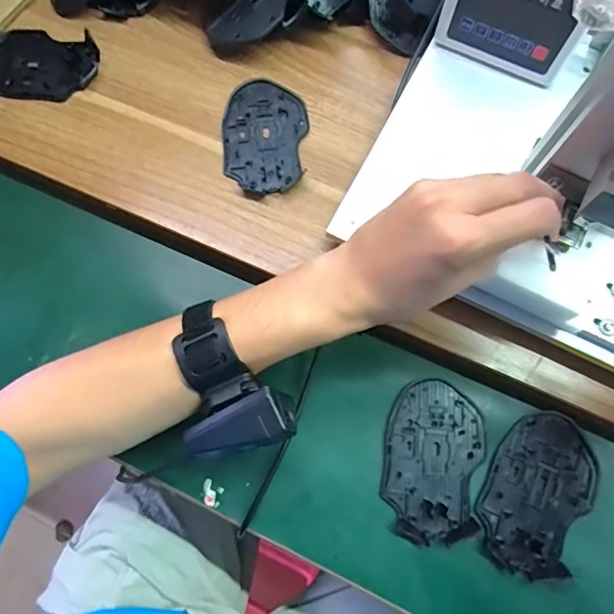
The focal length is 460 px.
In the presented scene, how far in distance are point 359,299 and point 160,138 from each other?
0.837 ft

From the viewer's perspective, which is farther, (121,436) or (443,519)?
(443,519)

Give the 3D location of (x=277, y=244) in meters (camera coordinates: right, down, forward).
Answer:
(-0.025, -0.051, 0.381)

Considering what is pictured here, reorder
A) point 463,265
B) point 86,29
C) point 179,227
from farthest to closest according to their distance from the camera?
point 86,29 → point 179,227 → point 463,265

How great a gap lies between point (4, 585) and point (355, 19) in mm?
1260

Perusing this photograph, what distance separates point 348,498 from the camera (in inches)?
14.02

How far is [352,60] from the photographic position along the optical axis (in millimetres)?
434

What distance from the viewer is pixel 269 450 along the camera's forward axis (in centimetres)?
35.9

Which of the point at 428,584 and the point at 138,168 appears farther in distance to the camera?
the point at 138,168

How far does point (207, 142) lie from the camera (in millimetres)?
406

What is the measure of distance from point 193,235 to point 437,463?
0.878 feet

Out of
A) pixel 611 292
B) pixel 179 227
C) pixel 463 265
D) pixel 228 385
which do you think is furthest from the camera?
pixel 179 227

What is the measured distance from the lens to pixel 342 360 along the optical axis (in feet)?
1.26

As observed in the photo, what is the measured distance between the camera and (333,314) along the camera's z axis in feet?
0.92

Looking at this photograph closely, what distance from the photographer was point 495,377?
1.164 ft

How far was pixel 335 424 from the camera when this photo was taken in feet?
1.22

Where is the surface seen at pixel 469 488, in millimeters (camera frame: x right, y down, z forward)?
(123, 137, 349)

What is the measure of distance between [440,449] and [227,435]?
0.560ft

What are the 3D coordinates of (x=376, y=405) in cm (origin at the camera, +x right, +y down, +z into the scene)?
(5.7, 8.1, 37.7)

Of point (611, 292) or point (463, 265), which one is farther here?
point (611, 292)

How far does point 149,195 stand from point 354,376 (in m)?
0.23

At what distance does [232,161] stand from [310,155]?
0.07 meters

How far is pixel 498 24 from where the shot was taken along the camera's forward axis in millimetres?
366
